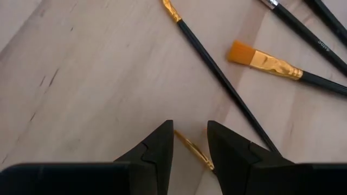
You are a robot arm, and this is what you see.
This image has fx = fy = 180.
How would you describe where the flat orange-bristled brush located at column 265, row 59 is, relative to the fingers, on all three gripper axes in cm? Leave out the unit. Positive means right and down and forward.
(5.5, -3.9, 3.2)

